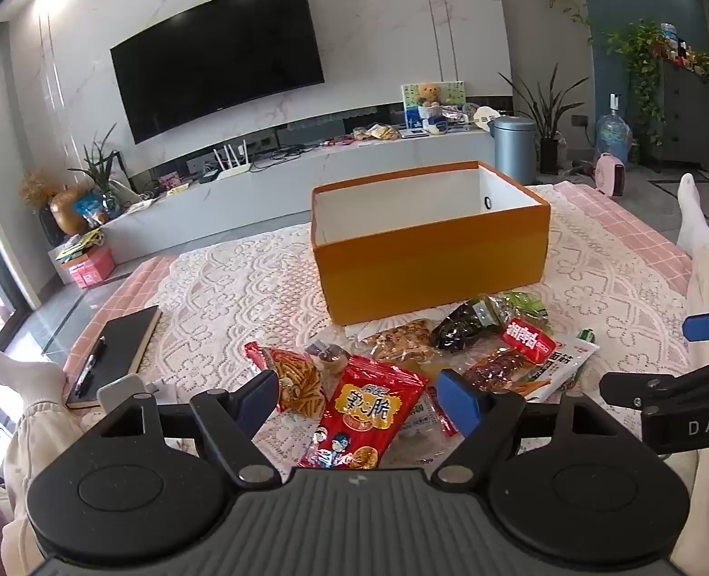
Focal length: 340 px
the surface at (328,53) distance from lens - 1543 mm.
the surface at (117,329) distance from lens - 480 mm.
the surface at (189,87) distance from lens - 1470 mm.
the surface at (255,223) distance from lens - 1828 mm.
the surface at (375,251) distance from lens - 360 mm.
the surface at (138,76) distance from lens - 1352 mm.
